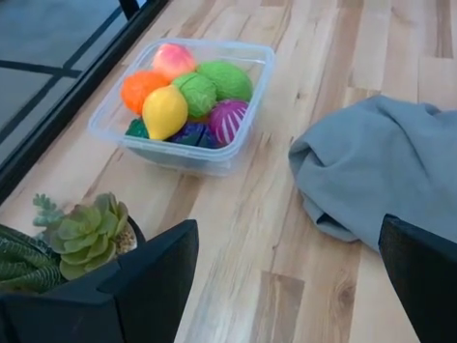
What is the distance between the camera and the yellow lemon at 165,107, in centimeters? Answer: 30 centimeters
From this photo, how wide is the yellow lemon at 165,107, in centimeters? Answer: 5 centimeters
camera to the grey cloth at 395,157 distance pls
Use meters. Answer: 0.29 meters
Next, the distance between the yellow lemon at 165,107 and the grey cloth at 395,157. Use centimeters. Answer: 22 centimeters
